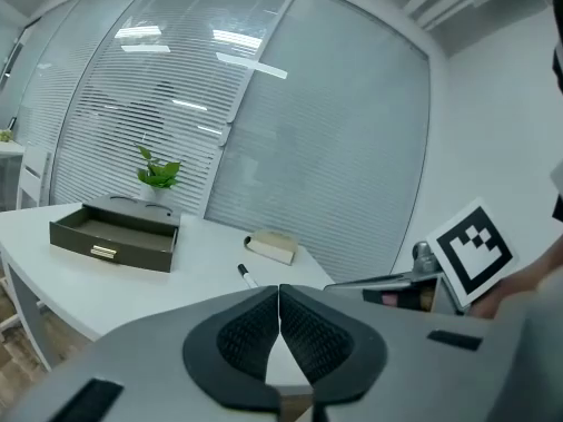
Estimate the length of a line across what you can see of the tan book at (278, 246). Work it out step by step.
Actual span ≈ 15.0 cm
Opposite edges: (252, 236), (295, 253)
Span in the image = √((295 - 252)² + (253 - 236)²) = 46 px
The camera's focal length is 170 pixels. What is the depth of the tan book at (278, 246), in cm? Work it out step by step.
Depth = focal length · actual span / span in the image = 170 · 15.0 / 46 = 55.4 cm
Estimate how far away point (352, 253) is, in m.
0.83
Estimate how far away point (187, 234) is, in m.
0.47
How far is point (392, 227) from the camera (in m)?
0.86
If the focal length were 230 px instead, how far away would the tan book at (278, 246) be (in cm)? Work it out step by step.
Depth = focal length · actual span / span in the image = 230 · 15.0 / 46 = 75.0 cm
